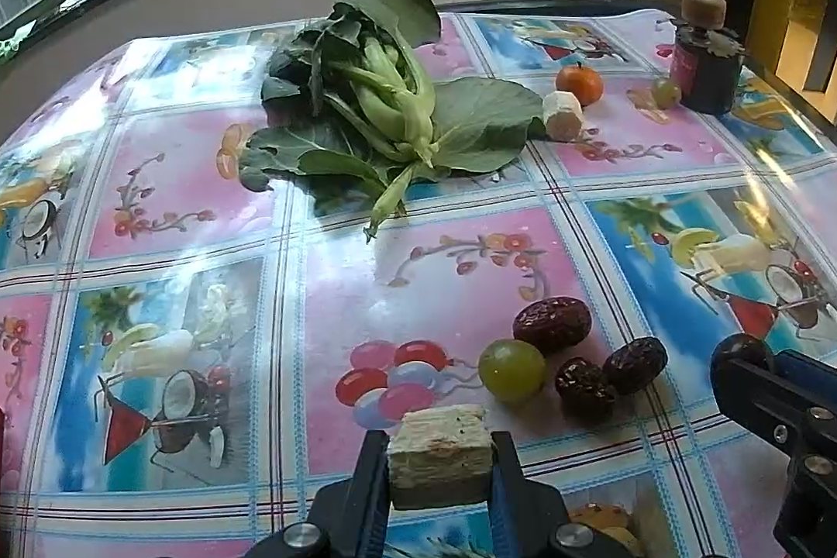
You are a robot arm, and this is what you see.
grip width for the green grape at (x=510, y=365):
0.023 m
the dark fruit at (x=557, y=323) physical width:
0.019 m
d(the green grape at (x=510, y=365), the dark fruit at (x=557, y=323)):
0.026 m
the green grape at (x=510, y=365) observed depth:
0.161 m
